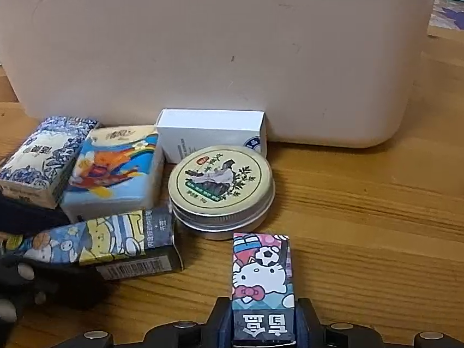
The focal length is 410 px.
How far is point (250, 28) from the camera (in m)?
0.177
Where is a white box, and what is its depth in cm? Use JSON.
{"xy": [185, 130], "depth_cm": 21.5}
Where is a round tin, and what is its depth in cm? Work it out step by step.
Location: (221, 189)
Edges: (171, 202), (273, 182)
Size in the image = sqrt((273 - 171)^2 + (202 - 182)^2) = 104 px
Physical size: about 5.0 cm
Depth = focal length * physical size / size in the image = 410 * 5.0 / 104 = 19.7 cm
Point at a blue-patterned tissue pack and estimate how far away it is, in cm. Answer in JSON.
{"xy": [36, 174], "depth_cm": 20.5}
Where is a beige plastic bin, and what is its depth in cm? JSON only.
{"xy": [300, 19], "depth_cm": 17.0}
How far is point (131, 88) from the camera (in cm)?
21.6
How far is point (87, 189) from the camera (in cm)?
19.5
